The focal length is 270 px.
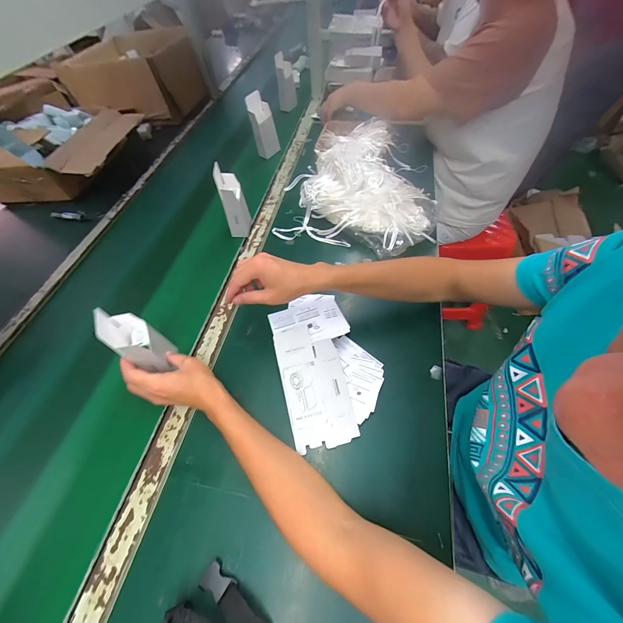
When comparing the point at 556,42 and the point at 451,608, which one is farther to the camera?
the point at 556,42

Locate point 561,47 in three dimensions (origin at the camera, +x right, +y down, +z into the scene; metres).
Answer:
(0.500, -0.526, 0.545)

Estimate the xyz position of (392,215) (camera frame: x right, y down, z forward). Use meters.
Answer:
(0.174, -0.204, 0.582)

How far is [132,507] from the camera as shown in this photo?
38.4cm

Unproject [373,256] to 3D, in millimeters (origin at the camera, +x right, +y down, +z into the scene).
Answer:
(142, -127, 623)

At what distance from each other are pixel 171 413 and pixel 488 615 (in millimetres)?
443

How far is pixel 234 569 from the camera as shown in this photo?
1.122 feet

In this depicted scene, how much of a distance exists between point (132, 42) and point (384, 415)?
1.588 meters

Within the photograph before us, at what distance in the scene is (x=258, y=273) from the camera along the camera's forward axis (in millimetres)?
402

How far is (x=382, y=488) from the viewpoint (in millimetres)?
384

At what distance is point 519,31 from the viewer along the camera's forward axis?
1.973 feet

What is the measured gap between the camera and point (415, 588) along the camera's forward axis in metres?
0.238

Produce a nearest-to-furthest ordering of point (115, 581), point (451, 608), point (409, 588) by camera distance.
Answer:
1. point (451, 608)
2. point (409, 588)
3. point (115, 581)

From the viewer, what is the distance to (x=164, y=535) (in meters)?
0.369

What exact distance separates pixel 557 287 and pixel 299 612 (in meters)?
0.478

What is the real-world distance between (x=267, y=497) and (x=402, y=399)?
0.791 ft

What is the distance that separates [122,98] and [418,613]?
1396 millimetres

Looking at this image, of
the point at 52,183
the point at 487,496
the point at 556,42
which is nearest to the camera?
the point at 487,496

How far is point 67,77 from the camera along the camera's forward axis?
87.9cm

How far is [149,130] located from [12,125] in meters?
0.345

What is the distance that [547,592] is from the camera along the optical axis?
21.0cm

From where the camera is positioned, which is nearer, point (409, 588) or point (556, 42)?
point (409, 588)
